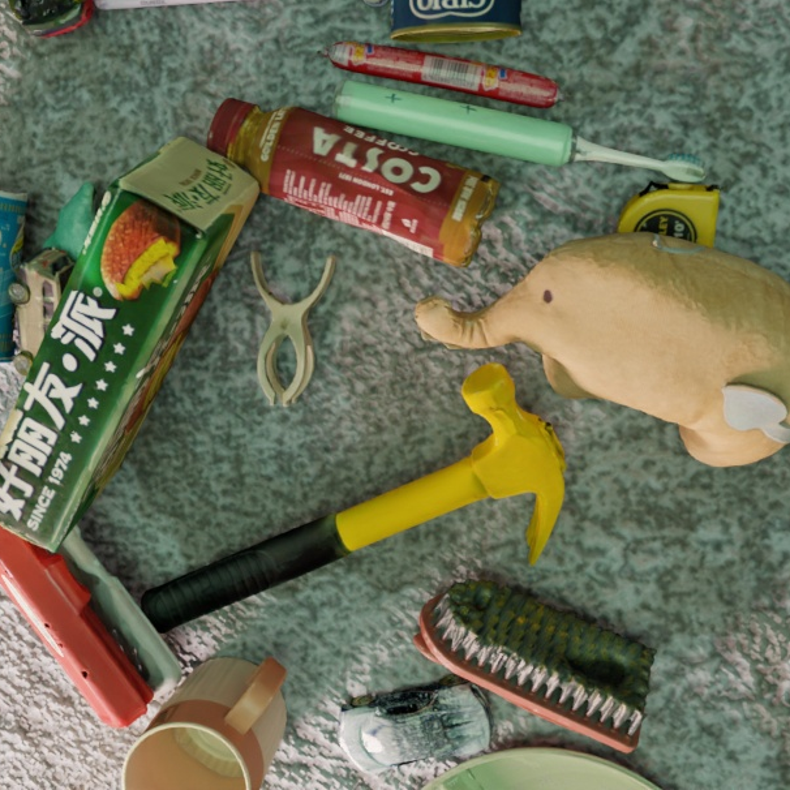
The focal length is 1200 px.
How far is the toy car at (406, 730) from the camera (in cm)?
78.0
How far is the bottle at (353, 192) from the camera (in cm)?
72.3
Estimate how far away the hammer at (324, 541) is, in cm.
75.7
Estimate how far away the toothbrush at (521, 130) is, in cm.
71.3
